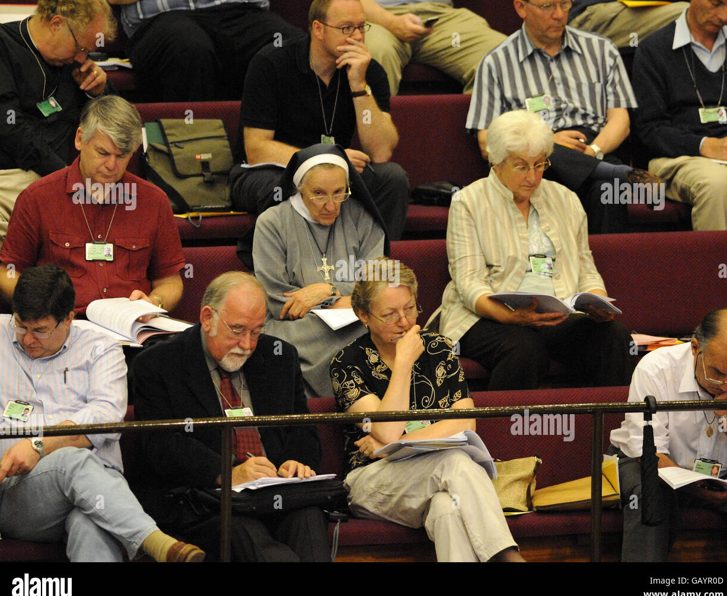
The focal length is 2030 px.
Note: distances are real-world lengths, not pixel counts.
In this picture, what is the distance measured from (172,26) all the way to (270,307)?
1873 millimetres

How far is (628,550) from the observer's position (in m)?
4.51

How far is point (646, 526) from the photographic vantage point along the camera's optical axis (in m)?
4.51

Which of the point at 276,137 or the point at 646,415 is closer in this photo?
the point at 646,415

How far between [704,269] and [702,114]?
1.29m

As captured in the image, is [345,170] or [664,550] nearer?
[664,550]

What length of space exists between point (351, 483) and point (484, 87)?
293cm

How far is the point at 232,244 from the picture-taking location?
6.82 metres

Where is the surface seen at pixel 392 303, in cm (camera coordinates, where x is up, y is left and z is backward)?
(-1, -7, -496)

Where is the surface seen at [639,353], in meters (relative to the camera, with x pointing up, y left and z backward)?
(-0.16, -0.80, -5.87)

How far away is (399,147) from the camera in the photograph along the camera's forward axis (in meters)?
7.48

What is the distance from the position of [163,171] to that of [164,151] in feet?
0.30

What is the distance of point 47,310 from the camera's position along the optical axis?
4595 millimetres

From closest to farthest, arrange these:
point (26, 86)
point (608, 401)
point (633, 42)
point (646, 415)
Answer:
point (646, 415) < point (608, 401) < point (26, 86) < point (633, 42)

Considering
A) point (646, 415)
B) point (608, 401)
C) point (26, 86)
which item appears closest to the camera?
point (646, 415)

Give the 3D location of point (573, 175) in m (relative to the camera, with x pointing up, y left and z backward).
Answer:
(0.41, -0.71, -6.84)

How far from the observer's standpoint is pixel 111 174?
5.64 meters

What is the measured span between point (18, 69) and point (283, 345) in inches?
77.3

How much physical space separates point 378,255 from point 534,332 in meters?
0.65

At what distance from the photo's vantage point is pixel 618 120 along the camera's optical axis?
739 cm

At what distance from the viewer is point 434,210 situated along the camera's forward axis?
6.97 metres

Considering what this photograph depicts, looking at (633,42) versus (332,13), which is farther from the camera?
(633,42)

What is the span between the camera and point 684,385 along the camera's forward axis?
4873mm
